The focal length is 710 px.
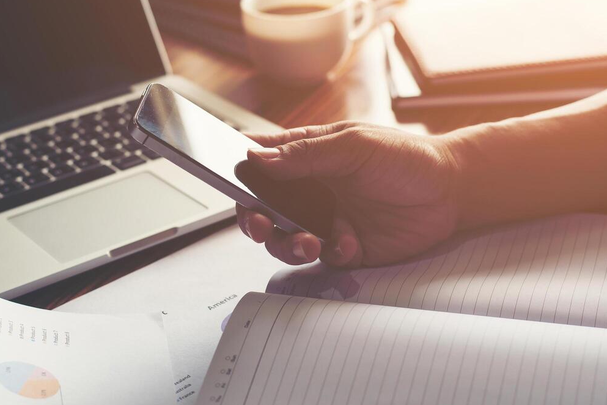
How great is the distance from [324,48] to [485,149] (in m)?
0.26

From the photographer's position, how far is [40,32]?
2.43 feet

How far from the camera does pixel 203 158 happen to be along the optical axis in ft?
1.65

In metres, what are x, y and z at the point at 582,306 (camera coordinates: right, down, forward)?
(0.19, 0.07, 0.48)

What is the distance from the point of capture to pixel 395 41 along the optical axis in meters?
0.87

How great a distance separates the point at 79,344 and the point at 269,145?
22 centimetres

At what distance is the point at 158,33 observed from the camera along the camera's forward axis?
82 cm

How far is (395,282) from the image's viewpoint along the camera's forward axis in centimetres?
53

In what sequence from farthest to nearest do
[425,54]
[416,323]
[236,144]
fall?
[425,54]
[236,144]
[416,323]

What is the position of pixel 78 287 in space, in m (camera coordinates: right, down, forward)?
(-0.17, 0.07, 0.56)

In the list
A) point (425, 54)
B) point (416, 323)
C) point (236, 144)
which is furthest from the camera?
point (425, 54)

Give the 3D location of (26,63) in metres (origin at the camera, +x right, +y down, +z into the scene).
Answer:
(-0.29, -0.14, 0.74)

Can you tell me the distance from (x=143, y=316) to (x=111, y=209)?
0.15 m

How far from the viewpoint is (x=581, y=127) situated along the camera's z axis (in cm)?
63

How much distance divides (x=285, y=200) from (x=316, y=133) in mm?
75

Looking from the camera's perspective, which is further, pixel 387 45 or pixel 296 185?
pixel 387 45

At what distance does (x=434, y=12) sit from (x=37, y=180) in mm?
507

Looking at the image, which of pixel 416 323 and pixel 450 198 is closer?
pixel 416 323

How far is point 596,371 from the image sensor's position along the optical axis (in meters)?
0.41

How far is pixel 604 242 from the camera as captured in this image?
54 cm

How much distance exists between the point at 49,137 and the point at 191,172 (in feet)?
0.90

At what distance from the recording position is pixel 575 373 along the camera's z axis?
0.41 metres

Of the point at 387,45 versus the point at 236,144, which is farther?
the point at 387,45
